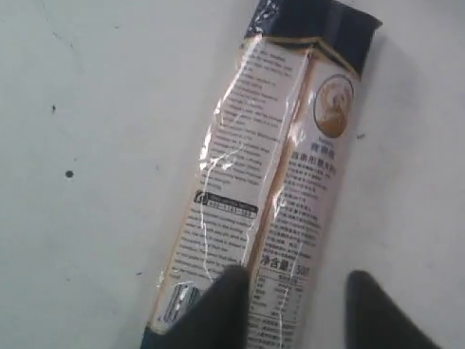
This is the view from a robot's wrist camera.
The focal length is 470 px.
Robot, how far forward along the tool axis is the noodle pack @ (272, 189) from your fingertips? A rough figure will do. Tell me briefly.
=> The noodle pack @ (272, 189): 0.17 metres.
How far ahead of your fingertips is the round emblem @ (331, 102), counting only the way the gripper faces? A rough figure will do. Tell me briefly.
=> 0.21 metres forward.
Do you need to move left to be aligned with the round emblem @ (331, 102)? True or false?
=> False
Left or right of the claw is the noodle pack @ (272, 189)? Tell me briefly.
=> Left!
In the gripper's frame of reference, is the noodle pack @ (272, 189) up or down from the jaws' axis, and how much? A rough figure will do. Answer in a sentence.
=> It's 0.04 metres down.
